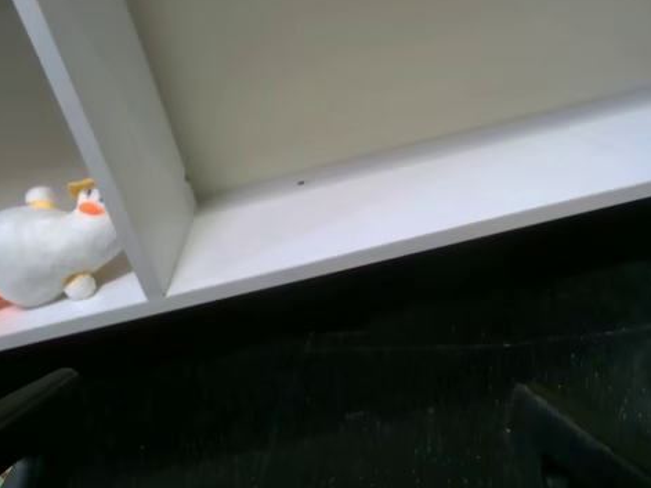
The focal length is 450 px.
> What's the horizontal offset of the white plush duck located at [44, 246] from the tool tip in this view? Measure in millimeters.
The side-to-side move that centers the gripper on the white plush duck located at [44, 246] is 188 millimeters to the left.
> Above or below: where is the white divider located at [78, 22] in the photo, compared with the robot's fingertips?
The white divider located at [78, 22] appears above the robot's fingertips in the photo.
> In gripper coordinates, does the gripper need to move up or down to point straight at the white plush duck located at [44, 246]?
In the end effector's frame, pointing straight at the white plush duck located at [44, 246] requires the gripper to move down.
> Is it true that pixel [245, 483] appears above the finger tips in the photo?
No.
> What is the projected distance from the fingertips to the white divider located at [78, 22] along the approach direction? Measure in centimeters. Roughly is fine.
The approach depth from the fingertips to the white divider located at [78, 22] is about 23 centimeters.
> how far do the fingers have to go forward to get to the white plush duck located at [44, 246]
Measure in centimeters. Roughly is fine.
The forward distance from the fingertips along the gripper's axis to the white plush duck located at [44, 246] is 21 centimeters.
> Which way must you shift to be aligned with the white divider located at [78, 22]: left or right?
To bring the tool in line with the white divider located at [78, 22], nudge it left.
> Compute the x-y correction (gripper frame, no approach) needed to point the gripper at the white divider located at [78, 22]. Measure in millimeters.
Aligning the claw with the white divider located at [78, 22] in the gripper's own frame takes 143 millimeters to the left and 62 millimeters up.
